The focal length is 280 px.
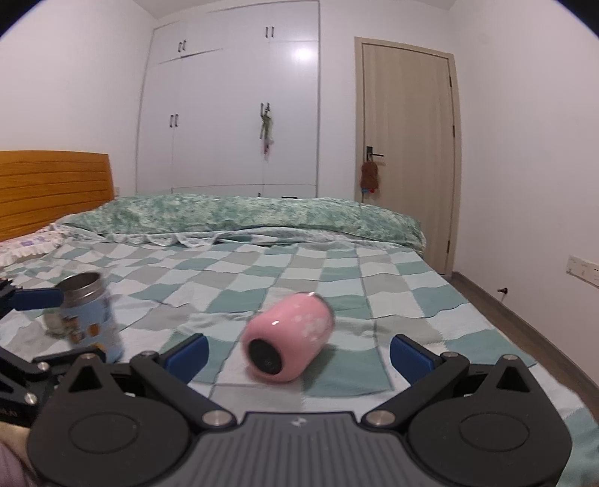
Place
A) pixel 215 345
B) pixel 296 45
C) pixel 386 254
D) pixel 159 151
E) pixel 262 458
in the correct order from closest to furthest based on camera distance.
pixel 262 458
pixel 215 345
pixel 386 254
pixel 296 45
pixel 159 151

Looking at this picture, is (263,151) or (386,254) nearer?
(386,254)

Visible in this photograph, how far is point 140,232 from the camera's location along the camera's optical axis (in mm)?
1088

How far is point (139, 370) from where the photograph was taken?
0.254 feet

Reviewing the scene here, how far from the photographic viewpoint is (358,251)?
90.8 centimetres

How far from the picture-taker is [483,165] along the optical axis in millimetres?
1646

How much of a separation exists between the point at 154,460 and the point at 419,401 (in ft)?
0.205

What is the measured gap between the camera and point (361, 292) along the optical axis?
561 mm

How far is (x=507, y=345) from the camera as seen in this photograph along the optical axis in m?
0.296

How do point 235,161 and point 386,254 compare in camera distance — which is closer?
point 386,254

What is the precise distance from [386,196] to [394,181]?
0.467ft

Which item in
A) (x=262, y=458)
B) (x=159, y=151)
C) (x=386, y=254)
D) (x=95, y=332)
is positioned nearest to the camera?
(x=262, y=458)

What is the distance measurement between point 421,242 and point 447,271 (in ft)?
4.485

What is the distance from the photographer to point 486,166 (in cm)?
161.0

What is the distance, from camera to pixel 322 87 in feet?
6.243

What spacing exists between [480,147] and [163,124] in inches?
105.95

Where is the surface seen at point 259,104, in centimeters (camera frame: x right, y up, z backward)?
(-34.3, 136.8, -198.4)

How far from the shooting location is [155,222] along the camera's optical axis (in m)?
1.150

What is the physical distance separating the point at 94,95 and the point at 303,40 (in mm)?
1800

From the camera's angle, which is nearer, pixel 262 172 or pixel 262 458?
pixel 262 458

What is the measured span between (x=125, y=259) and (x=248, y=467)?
952mm

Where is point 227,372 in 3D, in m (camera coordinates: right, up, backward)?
(-0.087, -0.120, -0.305)

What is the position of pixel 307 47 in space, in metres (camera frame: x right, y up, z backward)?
(0.059, 1.893, -1.798)
